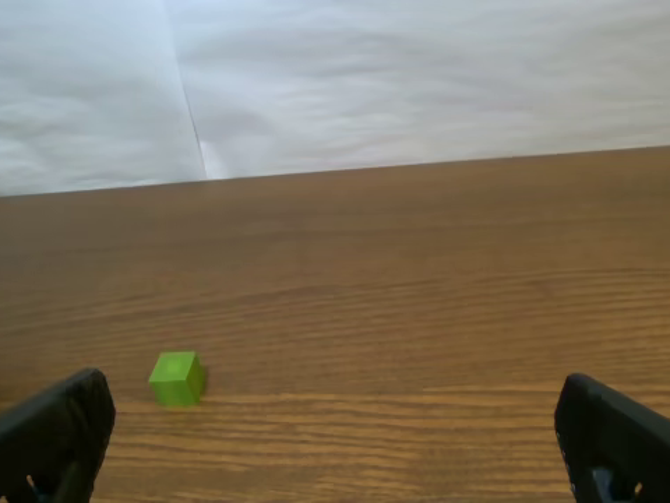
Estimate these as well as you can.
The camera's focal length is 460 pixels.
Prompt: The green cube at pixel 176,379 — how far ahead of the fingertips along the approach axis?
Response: 0.133 metres

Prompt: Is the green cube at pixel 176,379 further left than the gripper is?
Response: Yep

